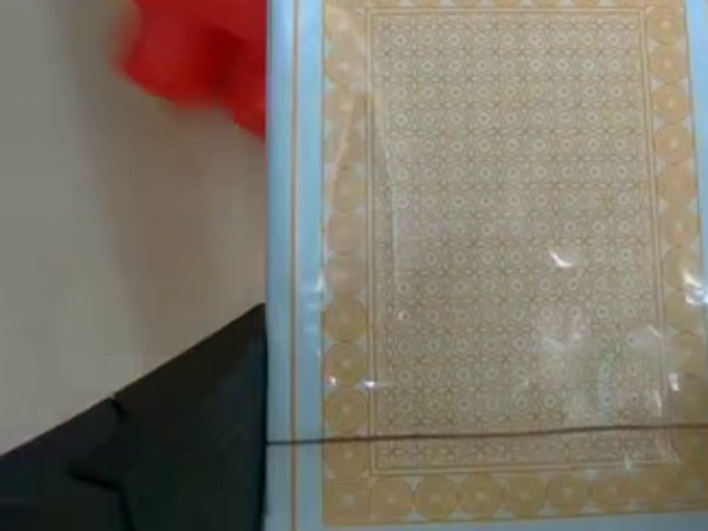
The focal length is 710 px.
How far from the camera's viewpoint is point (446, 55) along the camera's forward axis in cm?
9.0

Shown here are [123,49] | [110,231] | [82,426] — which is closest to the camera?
[82,426]

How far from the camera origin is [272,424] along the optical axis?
8.9cm

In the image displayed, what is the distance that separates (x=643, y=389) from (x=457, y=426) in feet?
0.07

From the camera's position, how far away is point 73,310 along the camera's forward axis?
0.650 feet

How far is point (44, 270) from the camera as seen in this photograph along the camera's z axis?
0.20 m

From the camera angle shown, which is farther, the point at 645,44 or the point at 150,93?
the point at 150,93

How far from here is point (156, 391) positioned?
0.266 feet

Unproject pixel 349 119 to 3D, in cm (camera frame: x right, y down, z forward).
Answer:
(0.0, -1.8, 9.0)

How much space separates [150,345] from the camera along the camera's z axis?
0.634ft

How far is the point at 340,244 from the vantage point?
0.09 m

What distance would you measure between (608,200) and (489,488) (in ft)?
0.12

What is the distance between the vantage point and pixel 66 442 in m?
0.07

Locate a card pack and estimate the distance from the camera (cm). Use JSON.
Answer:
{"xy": [503, 224], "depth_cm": 8.7}

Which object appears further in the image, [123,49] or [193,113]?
[193,113]

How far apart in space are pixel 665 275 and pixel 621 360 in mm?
12

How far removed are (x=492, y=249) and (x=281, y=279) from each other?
0.085 feet

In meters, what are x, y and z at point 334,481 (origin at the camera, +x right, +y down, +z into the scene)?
(-0.002, 0.025, 0.087)
